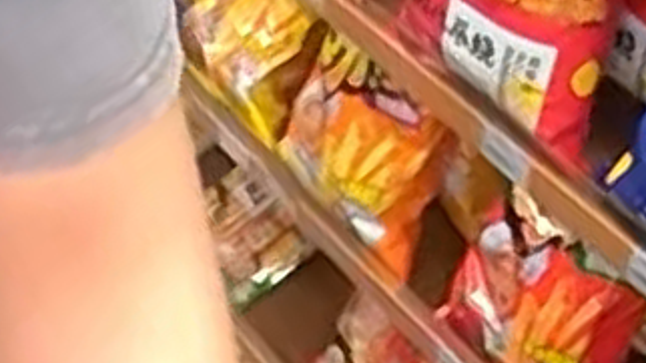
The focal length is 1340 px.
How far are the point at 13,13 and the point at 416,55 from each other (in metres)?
0.527

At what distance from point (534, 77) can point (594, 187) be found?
73 mm

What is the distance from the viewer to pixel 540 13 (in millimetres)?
741

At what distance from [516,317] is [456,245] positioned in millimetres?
206

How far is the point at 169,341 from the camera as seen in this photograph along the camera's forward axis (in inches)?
16.59

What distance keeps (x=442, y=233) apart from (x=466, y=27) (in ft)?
1.151

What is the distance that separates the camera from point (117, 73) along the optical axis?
1.212 ft

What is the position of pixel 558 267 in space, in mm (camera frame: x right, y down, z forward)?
(154, 57, 872)

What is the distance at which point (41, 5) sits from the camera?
0.345 m

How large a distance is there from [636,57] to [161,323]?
1.524 ft

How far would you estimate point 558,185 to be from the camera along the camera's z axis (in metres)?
0.779

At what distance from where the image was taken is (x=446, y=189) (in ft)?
3.500

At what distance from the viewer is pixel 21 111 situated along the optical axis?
0.359m

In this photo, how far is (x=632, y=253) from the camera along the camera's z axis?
74.0cm

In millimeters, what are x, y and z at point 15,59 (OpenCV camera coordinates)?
(-77, -31, 351)

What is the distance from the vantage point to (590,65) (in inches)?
29.83

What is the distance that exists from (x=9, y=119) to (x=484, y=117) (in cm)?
48.6

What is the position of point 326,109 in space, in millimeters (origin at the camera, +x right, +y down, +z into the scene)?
(3, -54, 1017)
